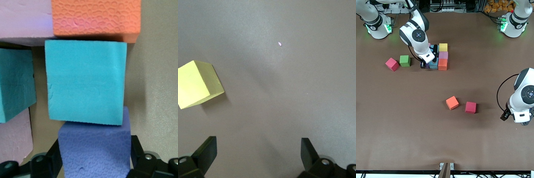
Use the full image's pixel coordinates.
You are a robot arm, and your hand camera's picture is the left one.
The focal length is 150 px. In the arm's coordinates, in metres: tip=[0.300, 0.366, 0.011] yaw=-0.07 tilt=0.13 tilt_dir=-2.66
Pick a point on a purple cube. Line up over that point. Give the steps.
Purple cube: pixel (95, 148)
Going straight down, the gripper lands at: (98, 140)
Error right in the picture ≈ 0.004 m
Error up in the picture ≈ 0.016 m, ignoring height (the point only appears below the landing spot because of the viewpoint)
Picture right, in the arm's axes = (cos(yaw), sin(yaw)) = (cos(-0.07), sin(-0.07)) = (0.998, -0.070)
Picture up, in the arm's axes = (-sin(yaw), cos(yaw)) = (0.070, 0.998)
Move = error right × picture right + error up × picture up = 0.004 × (0.998, -0.070) + 0.016 × (0.070, 0.998) = (0.005, 0.016) m
Goal = tip + move = (0.300, 0.366) + (0.005, 0.016) = (0.305, 0.382) m
Length of the move = √(0.005² + 0.016²) = 0.017 m
Lined up already (within 0.02 m)? 0.017 < 0.02, so yes
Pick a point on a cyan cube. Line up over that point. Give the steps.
Cyan cube: pixel (86, 83)
Going straight down, the gripper lands at: (98, 140)
Error right in the picture ≈ 0.001 m
Error up in the picture ≈ 0.071 m
Picture right, in the arm's axes = (cos(yaw), sin(yaw)) = (cos(-0.07), sin(-0.07)) = (0.998, -0.070)
Picture up, in the arm's axes = (-sin(yaw), cos(yaw)) = (0.070, 0.998)
Move = error right × picture right + error up × picture up = 0.001 × (0.998, -0.070) + 0.071 × (0.070, 0.998) = (0.006, 0.071) m
Goal = tip + move = (0.300, 0.366) + (0.006, 0.071) = (0.306, 0.437) m
Length of the move = √(0.006² + 0.071²) = 0.071 m
Lined up already (within 0.02 m)? 0.071 ≥ 0.02, so no
